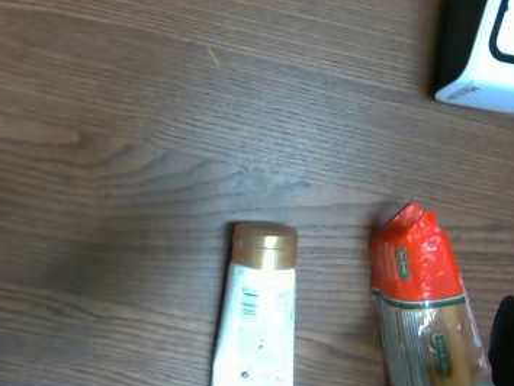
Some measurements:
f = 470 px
How far does the package at [430, 338] lie from the point of view of this shot? (Unit: cm) Answer in a sentence.
The depth is 35.3 cm.
Lateral offset, tool tip to the package at [430, 338]? (Unit: cm) Tell me briefly.
Around 14.8 cm to the right.
How much should the hand move up or down, in its own frame, to line up with the package at [430, 338]? (Unit: cm) Answer in a sentence.
Moving 20.6 cm down aligns it.
